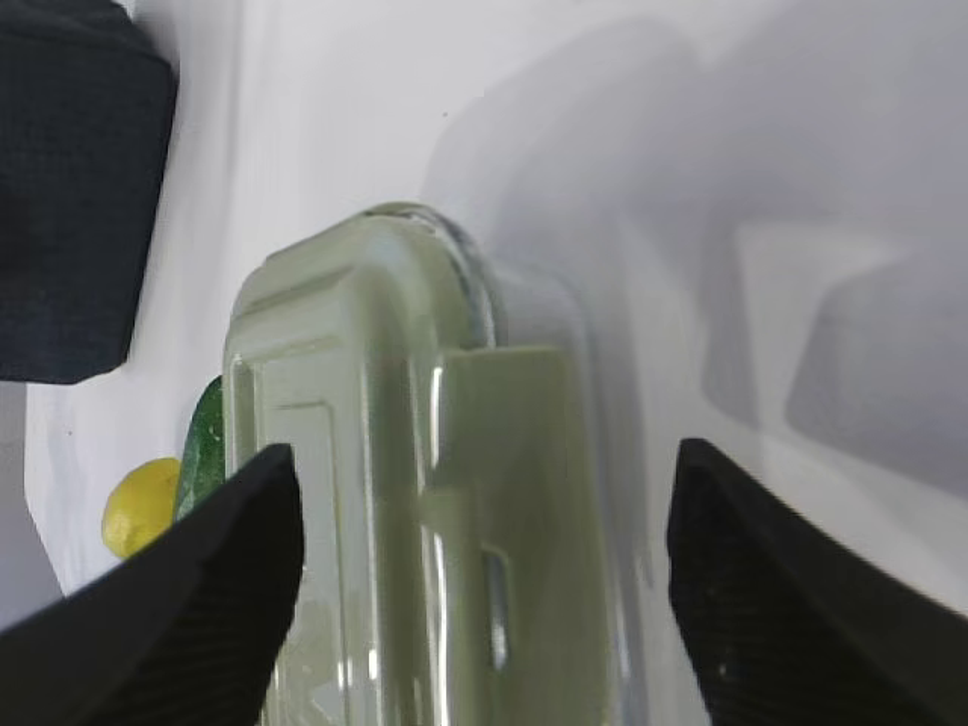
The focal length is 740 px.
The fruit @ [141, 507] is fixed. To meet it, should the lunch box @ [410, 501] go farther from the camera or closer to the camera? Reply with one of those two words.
farther
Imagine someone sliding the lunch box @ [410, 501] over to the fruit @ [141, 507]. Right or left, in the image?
left
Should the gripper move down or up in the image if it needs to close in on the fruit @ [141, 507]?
down
